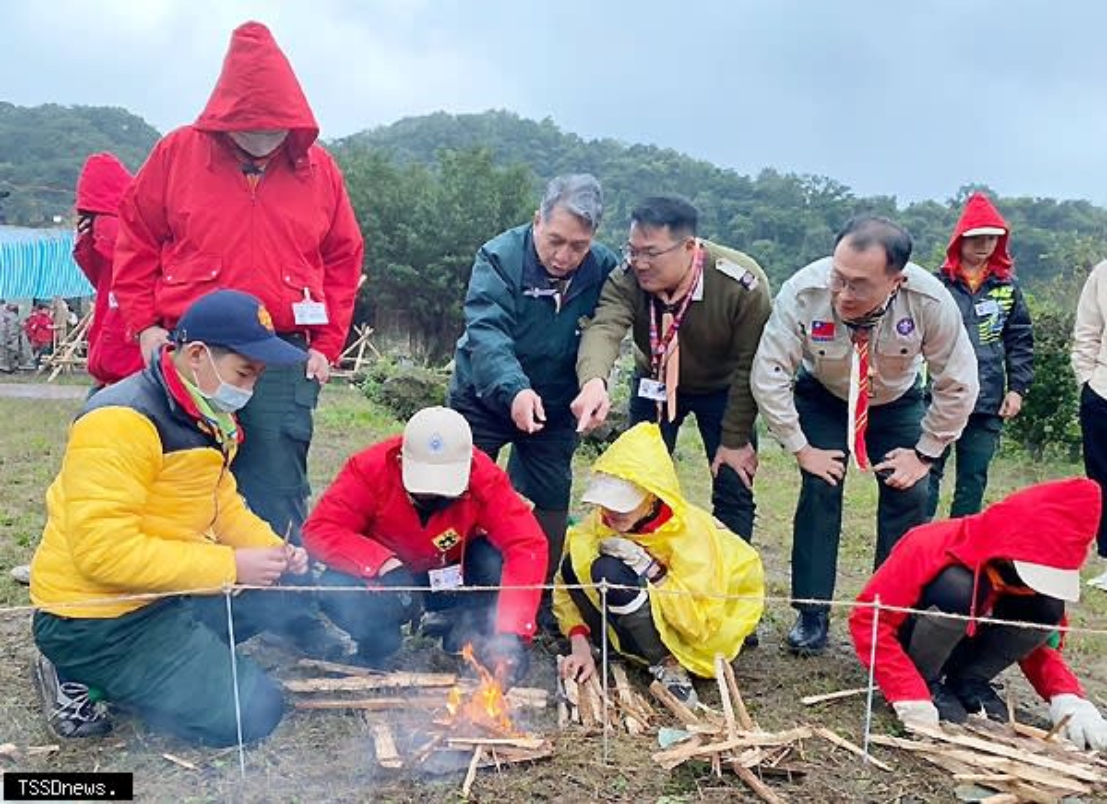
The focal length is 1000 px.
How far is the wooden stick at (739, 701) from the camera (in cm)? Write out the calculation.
Edges: (723, 666), (749, 731)
Actual size ≈ 26.8 cm
Size in the image = √((749 - 723)² + (731 - 666)²) = 70 px
Distance from the camera = focal length × actual size / size in the image = 1000 × 26.8 / 70 = 382.9 cm
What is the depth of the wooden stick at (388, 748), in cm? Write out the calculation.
Edges: (377, 723), (393, 768)
Actual size ≈ 16.3 cm
Size in the image = √((393 - 377)² + (768 - 723)²) = 48 px
Distance from the camera = focal length × actual size / size in the image = 1000 × 16.3 / 48 = 339.6 cm
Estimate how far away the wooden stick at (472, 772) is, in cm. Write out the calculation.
Edges: (481, 744), (463, 798)
Actual size ≈ 19.1 cm
Size in the image = √((481 - 463)² + (798 - 744)²) = 57 px
Distance from the camera = focal length × actual size / size in the image = 1000 × 19.1 / 57 = 335.1 cm
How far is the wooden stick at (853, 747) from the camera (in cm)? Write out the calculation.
Edges: (814, 728), (892, 771)
Actual size ≈ 33.2 cm
Size in the image = √((892 - 814)² + (771 - 728)²) = 89 px
Distance from the camera = focal length × actual size / size in the image = 1000 × 33.2 / 89 = 373.0 cm
